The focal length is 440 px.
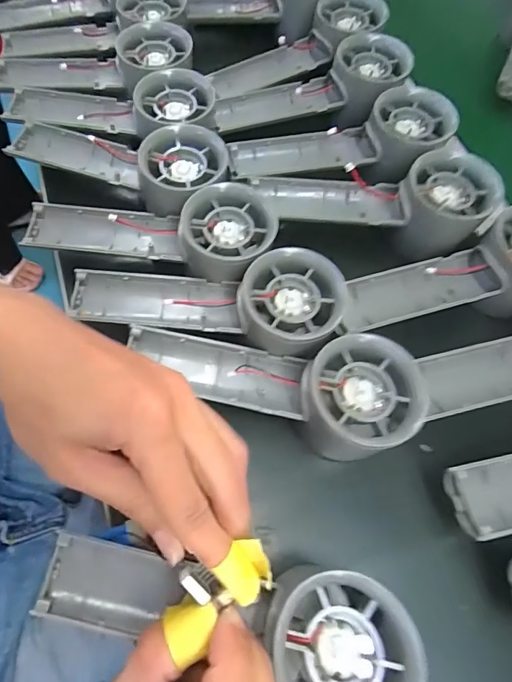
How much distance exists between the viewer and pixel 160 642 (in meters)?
0.18

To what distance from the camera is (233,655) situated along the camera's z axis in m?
0.17

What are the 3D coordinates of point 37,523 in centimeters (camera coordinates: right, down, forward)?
(-18.8, 15.3, 36.9)

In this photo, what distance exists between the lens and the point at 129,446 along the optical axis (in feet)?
0.56

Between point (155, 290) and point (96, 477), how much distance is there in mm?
127

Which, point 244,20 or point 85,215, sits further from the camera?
point 244,20

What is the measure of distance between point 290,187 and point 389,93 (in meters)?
0.10

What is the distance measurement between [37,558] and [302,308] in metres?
0.29

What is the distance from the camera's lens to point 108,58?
1.083 ft

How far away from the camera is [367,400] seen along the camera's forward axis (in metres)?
0.24

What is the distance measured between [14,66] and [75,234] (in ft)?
0.55

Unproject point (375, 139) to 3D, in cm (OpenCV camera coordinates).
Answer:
(8.5, -15.0, 32.4)

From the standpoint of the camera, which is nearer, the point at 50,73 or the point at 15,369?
the point at 15,369

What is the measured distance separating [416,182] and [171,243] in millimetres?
167

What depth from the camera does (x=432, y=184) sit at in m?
0.30

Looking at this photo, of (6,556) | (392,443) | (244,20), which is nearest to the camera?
(392,443)

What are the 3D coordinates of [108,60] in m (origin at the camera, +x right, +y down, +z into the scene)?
(-0.121, -0.230, 0.329)

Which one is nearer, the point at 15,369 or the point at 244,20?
the point at 15,369

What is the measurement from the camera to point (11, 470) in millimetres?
380

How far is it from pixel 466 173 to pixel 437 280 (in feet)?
0.26

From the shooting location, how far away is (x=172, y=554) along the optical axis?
7.35 inches

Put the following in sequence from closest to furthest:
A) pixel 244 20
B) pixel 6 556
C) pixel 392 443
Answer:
pixel 392 443
pixel 6 556
pixel 244 20

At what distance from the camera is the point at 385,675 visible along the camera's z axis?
19.4cm
